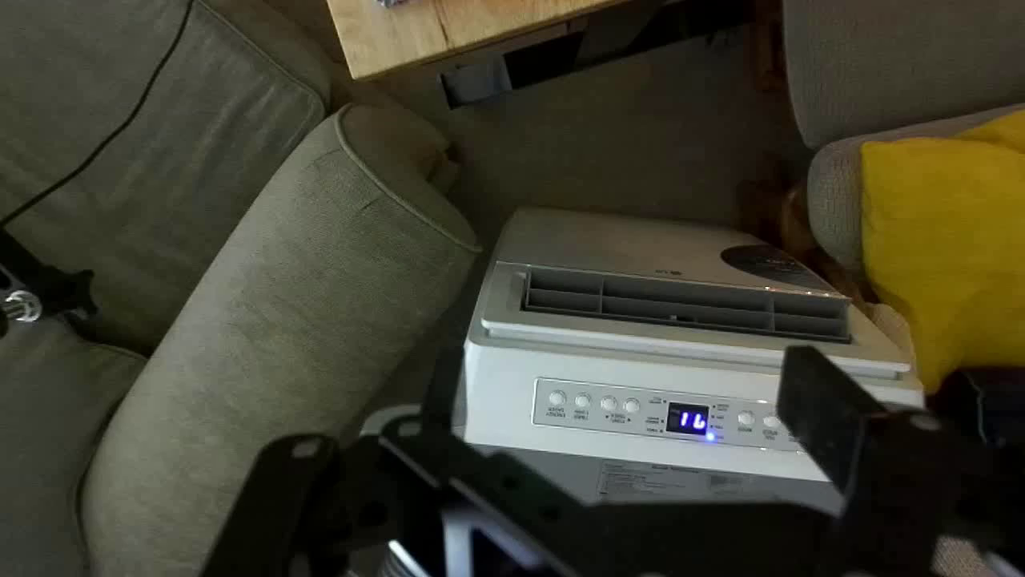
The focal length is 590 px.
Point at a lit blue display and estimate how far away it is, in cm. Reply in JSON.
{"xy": [688, 418], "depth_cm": 57.9}
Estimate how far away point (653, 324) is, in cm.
62.6
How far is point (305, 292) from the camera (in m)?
0.71
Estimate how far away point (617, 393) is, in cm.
57.9
